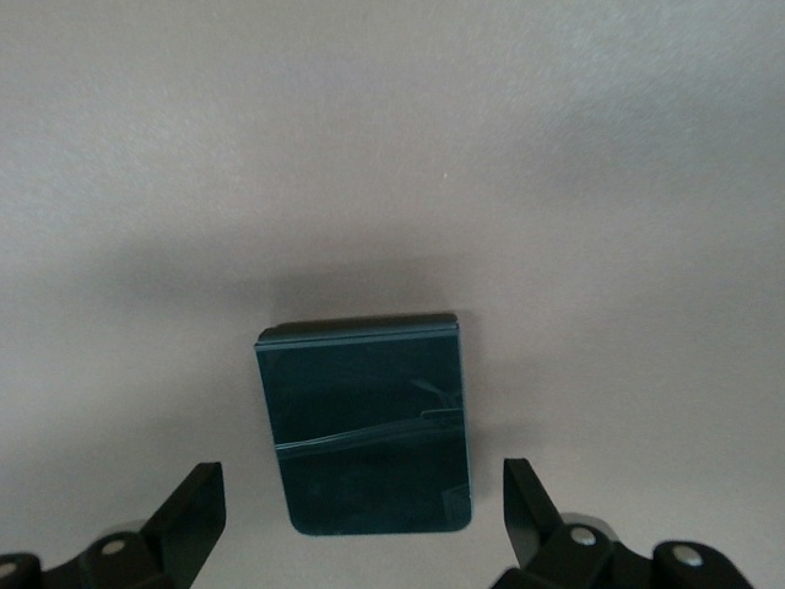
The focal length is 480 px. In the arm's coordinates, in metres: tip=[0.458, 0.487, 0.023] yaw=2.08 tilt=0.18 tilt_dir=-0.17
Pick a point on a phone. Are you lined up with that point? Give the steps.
Phone: pixel (364, 423)
Where the gripper would land: (366, 462)
Gap right in the image ≈ 0.000 m
Gap up in the image ≈ 0.015 m
Image right, in the arm's axes = (cos(yaw), sin(yaw)) = (cos(2.08), sin(2.08)) = (-0.487, 0.873)
Image up, in the arm's axes = (-sin(yaw), cos(yaw)) = (-0.873, -0.487)
Move = gap right · image right + gap up · image up = 0.000 · (-0.487, 0.873) + 0.015 · (-0.873, -0.487) = (-0.013, -0.007) m
New position = tip + move = (0.458, 0.487) + (-0.013, -0.007) = (0.445, 0.480) m
Length of the move = √((-0.013)² + (-0.007)²) = 0.015 m
Lined up (within 0.02 m)? 0.015 < 0.02, so yes
